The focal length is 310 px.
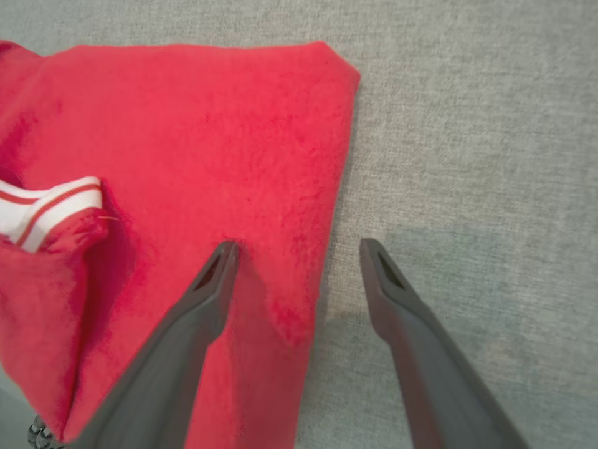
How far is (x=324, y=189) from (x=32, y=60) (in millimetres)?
200

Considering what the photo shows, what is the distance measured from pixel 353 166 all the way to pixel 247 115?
0.049m

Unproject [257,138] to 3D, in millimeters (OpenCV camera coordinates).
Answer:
(-17, -36, 127)

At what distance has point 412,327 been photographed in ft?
0.240

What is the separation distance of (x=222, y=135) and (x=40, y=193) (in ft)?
0.361

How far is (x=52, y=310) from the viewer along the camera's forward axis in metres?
0.141

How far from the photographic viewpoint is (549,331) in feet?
0.340

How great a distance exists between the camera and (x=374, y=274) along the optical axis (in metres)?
0.091

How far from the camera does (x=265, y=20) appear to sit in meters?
0.132

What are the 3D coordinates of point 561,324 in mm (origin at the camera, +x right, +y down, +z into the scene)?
(87, 33, 103)

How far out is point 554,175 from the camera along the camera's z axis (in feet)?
0.338

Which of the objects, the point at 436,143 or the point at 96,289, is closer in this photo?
the point at 436,143

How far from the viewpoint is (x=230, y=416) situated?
0.126 m

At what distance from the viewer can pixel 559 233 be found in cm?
10.3

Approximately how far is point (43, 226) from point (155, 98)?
0.283 feet

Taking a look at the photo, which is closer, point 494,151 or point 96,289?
point 494,151

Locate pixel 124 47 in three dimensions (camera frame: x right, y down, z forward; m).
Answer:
(-0.091, -0.093, 0.153)

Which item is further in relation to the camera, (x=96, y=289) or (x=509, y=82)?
(x=96, y=289)

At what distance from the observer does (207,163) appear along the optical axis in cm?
13.4

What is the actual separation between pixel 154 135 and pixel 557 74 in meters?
0.162

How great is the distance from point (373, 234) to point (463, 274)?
3.4 cm
